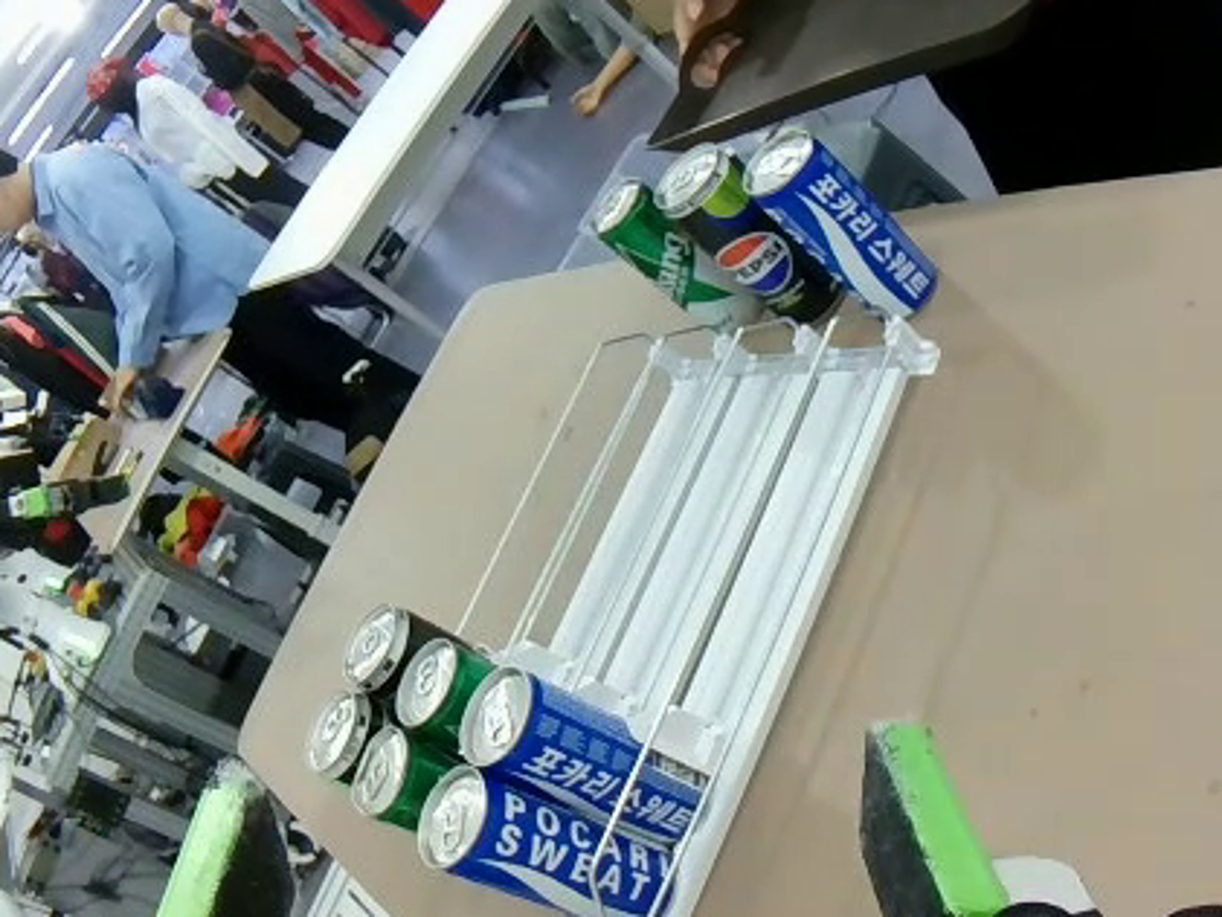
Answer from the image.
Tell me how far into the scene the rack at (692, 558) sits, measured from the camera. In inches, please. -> 26.2
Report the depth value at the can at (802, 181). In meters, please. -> 0.579
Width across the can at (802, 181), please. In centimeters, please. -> 5.1
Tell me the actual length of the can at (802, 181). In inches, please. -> 5.3
